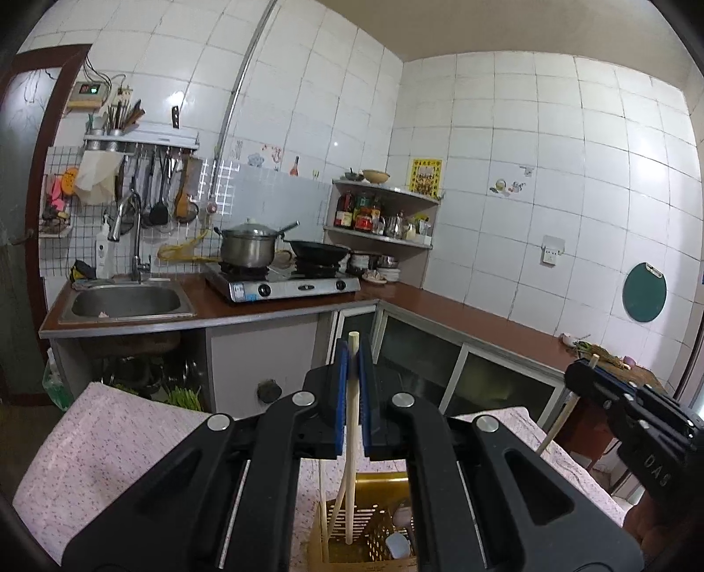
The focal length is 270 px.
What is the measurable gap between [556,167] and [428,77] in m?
1.29

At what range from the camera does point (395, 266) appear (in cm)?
197.6

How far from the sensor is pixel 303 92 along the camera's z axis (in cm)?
137.0

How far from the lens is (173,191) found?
1018mm

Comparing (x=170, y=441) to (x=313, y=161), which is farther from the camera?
(x=313, y=161)

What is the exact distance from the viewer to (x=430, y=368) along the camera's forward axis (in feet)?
4.29

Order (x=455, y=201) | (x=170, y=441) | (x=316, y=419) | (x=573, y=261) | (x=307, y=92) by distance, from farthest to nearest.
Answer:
(x=455, y=201), (x=307, y=92), (x=573, y=261), (x=170, y=441), (x=316, y=419)

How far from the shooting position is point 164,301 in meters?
0.91

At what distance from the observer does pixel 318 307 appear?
1150mm

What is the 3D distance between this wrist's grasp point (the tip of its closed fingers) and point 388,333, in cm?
138.5

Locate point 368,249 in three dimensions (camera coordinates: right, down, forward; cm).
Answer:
(12.2, -24.3, 203.5)

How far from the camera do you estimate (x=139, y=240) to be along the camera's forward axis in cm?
88.9

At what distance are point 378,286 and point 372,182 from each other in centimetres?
67.7

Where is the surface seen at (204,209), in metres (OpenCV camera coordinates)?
(-0.739, -0.361, 1.189)

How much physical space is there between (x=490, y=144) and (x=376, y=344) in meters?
1.50

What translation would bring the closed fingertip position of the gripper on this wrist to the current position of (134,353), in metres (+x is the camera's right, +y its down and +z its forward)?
(-0.746, 0.211, 0.555)

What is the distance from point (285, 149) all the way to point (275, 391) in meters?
1.32

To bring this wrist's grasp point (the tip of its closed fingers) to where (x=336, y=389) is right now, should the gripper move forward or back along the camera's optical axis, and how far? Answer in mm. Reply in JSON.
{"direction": "back", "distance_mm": 44}

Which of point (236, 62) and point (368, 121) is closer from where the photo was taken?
point (236, 62)

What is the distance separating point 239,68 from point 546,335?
2313 mm

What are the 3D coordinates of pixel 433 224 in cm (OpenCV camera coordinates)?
(57.5, -40.6, 183.2)

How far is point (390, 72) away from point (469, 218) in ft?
4.76

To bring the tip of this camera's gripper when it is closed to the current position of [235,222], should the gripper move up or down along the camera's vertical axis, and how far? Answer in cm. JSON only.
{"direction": "up", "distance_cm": 35.4}

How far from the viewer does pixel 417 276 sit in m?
1.93

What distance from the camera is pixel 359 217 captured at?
1758 millimetres

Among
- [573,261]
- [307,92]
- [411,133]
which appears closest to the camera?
[573,261]
